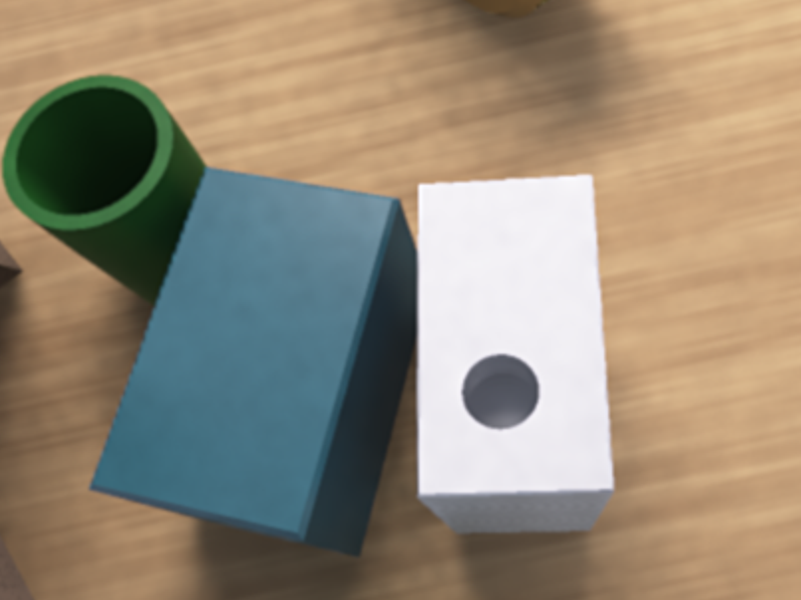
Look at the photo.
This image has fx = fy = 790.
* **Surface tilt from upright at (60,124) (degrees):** 1°
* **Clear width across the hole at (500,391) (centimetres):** 1.4 cm
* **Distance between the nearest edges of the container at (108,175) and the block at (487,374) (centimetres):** 6.1 cm
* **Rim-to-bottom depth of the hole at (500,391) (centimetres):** 1.2 cm
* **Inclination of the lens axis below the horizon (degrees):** 66°
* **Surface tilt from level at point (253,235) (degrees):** 0°
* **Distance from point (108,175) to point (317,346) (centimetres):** 9.4 cm
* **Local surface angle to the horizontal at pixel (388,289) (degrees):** 90°
